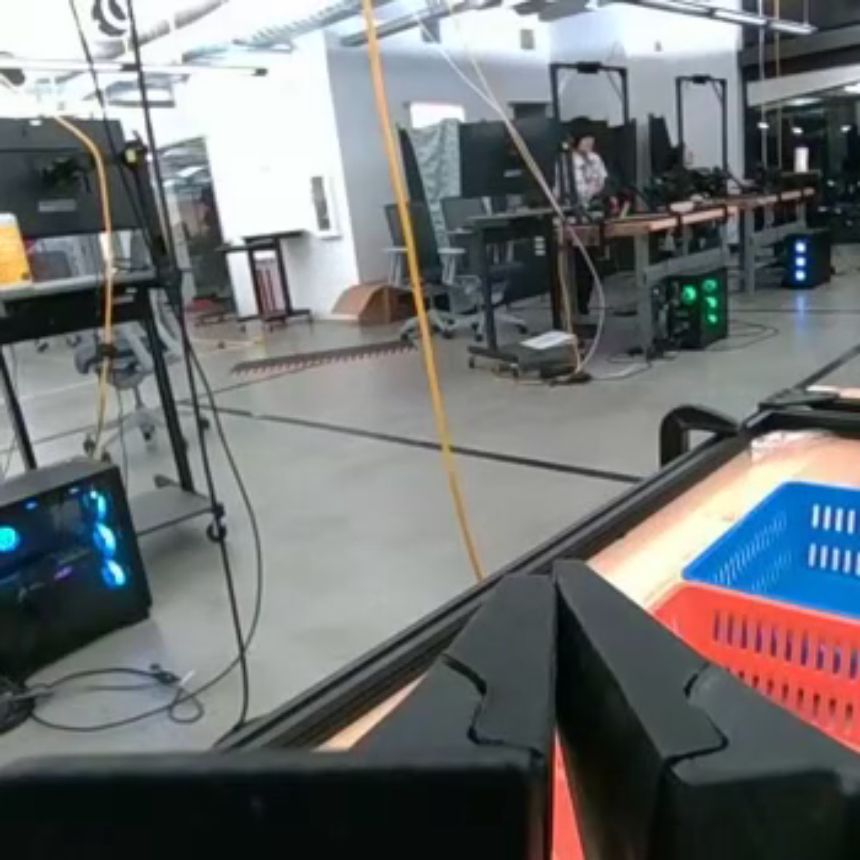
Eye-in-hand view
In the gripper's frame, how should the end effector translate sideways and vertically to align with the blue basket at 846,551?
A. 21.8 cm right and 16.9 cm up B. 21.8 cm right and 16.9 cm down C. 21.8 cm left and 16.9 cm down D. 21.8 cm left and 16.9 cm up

B

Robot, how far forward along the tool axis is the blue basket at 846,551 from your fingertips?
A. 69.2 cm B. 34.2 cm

B

